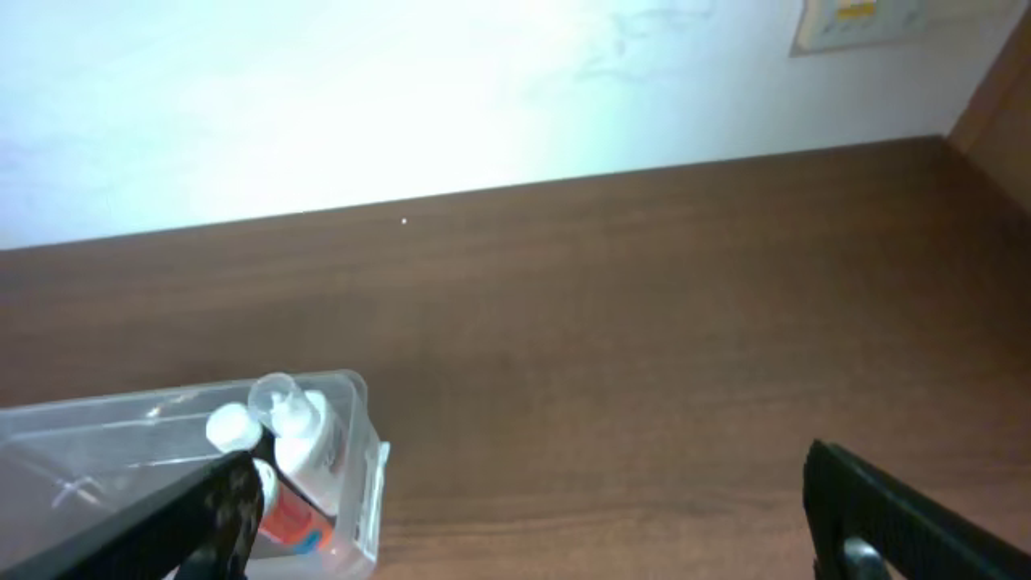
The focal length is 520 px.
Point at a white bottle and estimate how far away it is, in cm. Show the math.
Location: (295, 411)
Endpoints: (275, 457), (340, 426)
Span in the image = √((340 − 275)² + (457 − 426)²) = 72 px
True span ≈ 4.6 cm
Depth = focal length × true span ÷ span in the image = 520 × 4.6 ÷ 72 = 33.2 cm
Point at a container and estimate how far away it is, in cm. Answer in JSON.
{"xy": [94, 451], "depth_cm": 44.1}
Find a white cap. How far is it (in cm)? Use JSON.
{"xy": [234, 427], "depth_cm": 34.3}
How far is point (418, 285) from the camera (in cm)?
57.0
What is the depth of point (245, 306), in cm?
57.3
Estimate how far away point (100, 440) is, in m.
0.429
